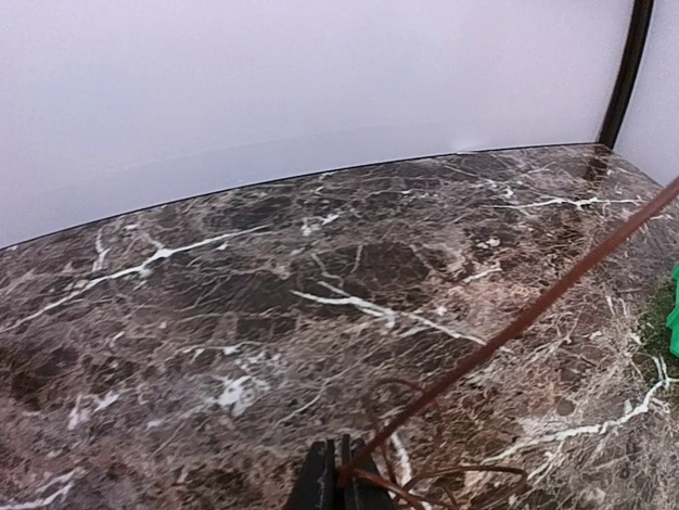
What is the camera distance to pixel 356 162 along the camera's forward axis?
0.47 metres

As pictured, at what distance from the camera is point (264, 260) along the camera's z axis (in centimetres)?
31.0

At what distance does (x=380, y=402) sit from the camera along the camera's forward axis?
0.710 ft

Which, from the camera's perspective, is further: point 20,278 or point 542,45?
point 542,45

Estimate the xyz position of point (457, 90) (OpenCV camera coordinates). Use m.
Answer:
(0.160, -0.221, 0.453)

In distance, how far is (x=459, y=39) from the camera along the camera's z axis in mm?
404

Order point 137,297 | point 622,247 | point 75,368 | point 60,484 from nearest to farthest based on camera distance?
point 60,484 → point 75,368 → point 137,297 → point 622,247

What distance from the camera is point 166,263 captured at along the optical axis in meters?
0.30

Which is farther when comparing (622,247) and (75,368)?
(622,247)

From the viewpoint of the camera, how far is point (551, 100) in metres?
0.52

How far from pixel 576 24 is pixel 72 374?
2.523 feet

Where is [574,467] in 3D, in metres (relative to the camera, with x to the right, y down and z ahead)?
(0.147, 0.131, 0.174)

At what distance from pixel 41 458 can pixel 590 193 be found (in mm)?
633

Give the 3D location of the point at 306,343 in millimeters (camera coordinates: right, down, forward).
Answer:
(-22, 60, 249)

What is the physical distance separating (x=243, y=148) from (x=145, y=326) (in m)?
0.24

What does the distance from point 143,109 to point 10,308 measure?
24.3cm

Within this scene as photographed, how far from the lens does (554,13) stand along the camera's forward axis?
414mm

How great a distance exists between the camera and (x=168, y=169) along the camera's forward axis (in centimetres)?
38.6

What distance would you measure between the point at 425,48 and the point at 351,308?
0.33 meters

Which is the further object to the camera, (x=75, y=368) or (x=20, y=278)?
(x=20, y=278)

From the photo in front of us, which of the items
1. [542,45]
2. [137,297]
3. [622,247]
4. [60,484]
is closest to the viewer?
[60,484]

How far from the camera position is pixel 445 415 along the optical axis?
0.21 metres

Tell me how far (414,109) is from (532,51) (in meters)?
0.22
